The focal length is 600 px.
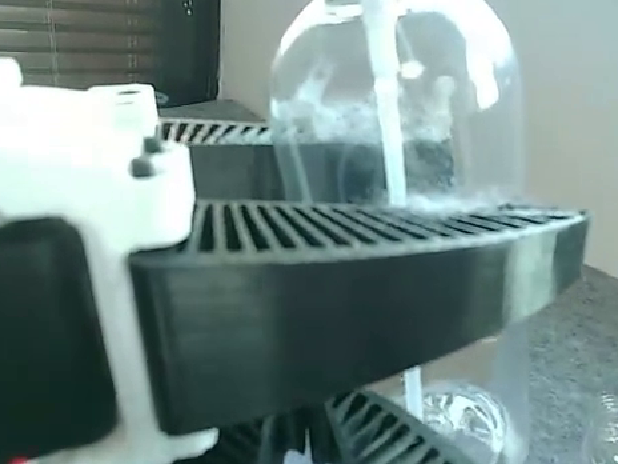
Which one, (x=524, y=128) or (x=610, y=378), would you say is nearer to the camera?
(x=610, y=378)

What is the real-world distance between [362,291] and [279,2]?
0.622 meters

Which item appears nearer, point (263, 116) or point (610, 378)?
point (610, 378)

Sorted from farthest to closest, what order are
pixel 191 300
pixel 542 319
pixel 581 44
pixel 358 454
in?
pixel 581 44, pixel 542 319, pixel 358 454, pixel 191 300

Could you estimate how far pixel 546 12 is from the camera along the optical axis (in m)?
0.441

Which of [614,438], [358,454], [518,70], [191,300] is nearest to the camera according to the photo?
[191,300]

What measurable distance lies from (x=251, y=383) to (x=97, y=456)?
20 millimetres

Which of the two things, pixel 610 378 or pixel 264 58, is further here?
pixel 264 58

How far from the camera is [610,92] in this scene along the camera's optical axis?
41.9cm

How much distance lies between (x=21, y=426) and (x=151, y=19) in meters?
0.683

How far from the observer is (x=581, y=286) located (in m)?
0.430

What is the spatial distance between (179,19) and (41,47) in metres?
0.154

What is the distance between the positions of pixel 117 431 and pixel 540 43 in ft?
1.507

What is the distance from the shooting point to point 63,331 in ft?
0.209

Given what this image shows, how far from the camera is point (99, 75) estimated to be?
67.0cm

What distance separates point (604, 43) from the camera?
0.415 meters

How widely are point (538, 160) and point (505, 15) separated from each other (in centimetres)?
11.6

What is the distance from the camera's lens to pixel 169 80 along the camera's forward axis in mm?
723

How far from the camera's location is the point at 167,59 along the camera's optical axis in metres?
0.713

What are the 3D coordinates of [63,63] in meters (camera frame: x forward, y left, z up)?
(0.642, 0.247, 0.170)

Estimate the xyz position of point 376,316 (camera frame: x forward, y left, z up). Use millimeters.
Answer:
(68, -8, -10)

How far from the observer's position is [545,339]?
0.368m

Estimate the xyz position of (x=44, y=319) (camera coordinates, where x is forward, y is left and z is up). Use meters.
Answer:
(0.063, 0.026, -0.009)
